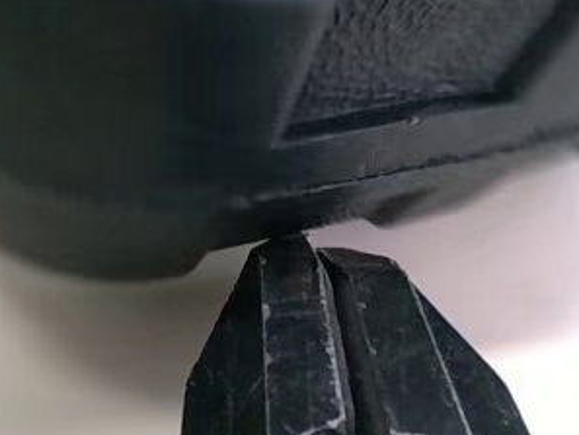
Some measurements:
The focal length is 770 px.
Q: Compute the depth of pixel <229, 340> in camera coordinates.
(A) 11.7 cm (B) 18.8 cm (C) 7.3 cm (D) 30.3 cm
A: (C) 7.3 cm
Q: Along the viewing direction, how far away is pixel <379, 129>?
(A) 1.6 cm (B) 3.4 cm (C) 0.7 cm (D) 7.5 cm
A: (D) 7.5 cm
Q: If I'm looking through this camera, how far away is pixel <457, 112>?
(A) 3.7 cm (B) 7.7 cm (C) 15.8 cm
A: (B) 7.7 cm
Q: Guess how far pixel <365, 73> is from the lens.
(A) 9.8 cm (B) 6.7 cm
A: (B) 6.7 cm
Q: how far between pixel <379, 129> and pixel <365, 73>
Use cm.
A: 0.9 cm
